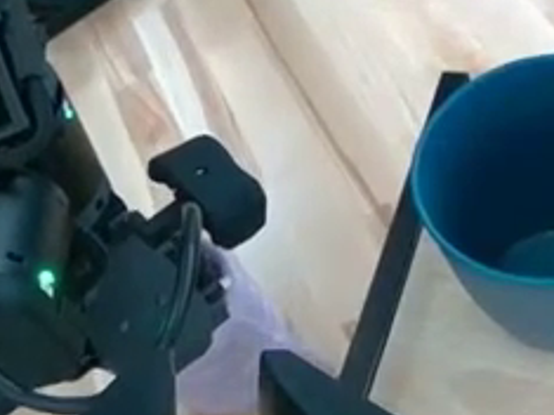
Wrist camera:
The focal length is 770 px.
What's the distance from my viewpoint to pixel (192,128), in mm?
626 mm
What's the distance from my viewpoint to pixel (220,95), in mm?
633 mm
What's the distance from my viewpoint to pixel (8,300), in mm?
236 mm
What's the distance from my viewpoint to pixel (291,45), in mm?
633 mm
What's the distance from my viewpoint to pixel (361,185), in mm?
550 mm
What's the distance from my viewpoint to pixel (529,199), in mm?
315 mm
